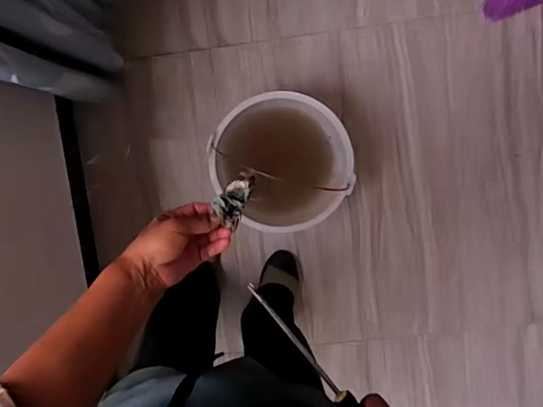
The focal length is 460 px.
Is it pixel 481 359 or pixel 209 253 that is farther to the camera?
pixel 481 359

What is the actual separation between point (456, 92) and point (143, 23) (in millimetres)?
755

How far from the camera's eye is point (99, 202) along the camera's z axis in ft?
3.65

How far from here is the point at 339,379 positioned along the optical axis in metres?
1.20

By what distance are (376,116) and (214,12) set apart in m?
0.46

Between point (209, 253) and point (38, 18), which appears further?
point (38, 18)

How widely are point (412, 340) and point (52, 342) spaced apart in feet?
3.29

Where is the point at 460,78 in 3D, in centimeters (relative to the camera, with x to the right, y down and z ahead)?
(44.1, -29.5, 111.9)

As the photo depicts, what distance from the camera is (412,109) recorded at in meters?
1.13

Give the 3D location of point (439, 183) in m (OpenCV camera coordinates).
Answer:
(0.405, -0.048, 1.154)

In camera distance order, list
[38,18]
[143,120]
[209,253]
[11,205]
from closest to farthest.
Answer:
[209,253] < [38,18] < [11,205] < [143,120]

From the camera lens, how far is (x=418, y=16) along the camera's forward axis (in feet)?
3.56

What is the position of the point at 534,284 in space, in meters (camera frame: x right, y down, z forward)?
(0.638, 0.197, 1.176)

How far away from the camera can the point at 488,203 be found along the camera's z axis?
1.15m

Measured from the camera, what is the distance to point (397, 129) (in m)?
1.13

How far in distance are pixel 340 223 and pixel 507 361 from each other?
1.804ft

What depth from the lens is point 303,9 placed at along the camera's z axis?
1082 millimetres

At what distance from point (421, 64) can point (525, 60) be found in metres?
0.23

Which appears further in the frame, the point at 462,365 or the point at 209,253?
the point at 462,365

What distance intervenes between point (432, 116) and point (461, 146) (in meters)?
0.10

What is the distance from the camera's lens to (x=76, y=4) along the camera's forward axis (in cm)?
83.1

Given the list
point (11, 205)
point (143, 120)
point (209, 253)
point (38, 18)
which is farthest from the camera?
point (143, 120)

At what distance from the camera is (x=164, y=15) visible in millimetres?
1065
